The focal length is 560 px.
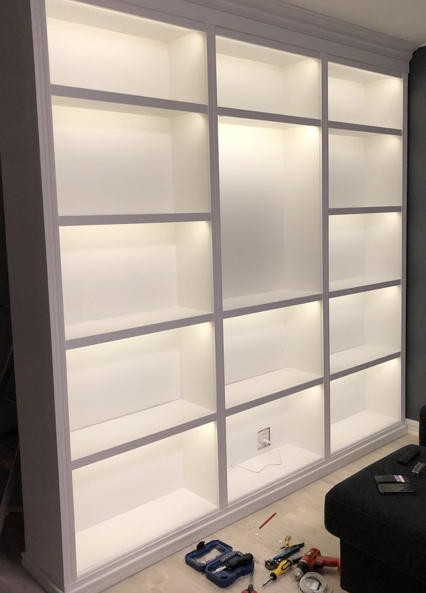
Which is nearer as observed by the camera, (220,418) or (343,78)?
(220,418)

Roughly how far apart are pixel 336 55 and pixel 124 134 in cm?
136

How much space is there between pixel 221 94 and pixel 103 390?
1657 millimetres

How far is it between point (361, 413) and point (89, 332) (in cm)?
241

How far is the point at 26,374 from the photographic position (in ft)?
7.87

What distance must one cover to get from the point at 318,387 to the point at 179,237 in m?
1.25

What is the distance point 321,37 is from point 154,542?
2706 mm

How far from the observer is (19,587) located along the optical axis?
7.97ft

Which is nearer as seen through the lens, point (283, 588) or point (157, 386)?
point (283, 588)

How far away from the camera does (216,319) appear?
8.89ft

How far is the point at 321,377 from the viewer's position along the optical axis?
3.31 metres

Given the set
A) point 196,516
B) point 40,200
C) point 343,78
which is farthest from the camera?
point 343,78

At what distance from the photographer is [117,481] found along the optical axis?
2801 millimetres

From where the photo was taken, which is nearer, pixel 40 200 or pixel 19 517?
pixel 40 200

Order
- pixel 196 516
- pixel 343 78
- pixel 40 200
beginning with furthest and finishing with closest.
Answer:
pixel 343 78 → pixel 196 516 → pixel 40 200

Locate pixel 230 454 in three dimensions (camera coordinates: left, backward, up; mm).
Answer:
(-97, -3251, -902)

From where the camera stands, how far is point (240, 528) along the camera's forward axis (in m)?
2.85

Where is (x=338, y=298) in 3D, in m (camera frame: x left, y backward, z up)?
(-0.84, -3.78, -0.01)

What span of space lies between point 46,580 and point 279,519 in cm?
117

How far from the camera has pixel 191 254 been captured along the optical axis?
2775 mm

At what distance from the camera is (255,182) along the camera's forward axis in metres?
3.21

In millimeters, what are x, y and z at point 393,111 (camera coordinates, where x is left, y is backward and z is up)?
(-1180, -3671, 1207)

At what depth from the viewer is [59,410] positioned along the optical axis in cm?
222
